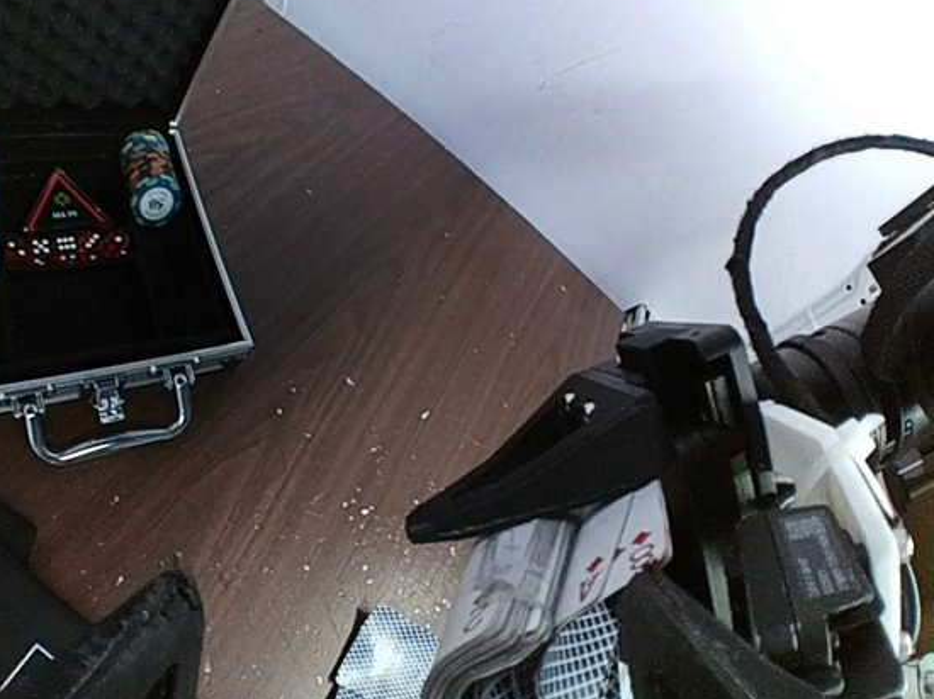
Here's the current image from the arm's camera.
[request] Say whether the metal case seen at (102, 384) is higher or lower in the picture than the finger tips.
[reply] The metal case seen at (102, 384) is higher in the picture.
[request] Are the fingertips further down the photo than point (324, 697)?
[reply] No.
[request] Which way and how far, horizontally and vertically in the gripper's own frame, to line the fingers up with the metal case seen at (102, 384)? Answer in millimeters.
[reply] Go 177 millimeters left and 72 millimeters down.
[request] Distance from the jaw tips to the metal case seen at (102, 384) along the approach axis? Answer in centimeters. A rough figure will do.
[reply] Approx. 18 centimeters.
